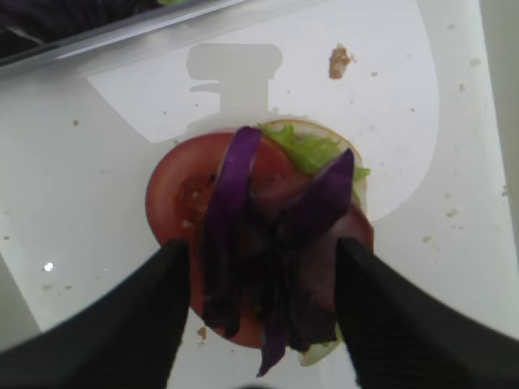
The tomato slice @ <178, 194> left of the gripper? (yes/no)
Yes
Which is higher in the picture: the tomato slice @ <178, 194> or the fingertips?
The tomato slice @ <178, 194>
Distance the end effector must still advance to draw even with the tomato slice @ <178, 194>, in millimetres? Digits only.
35
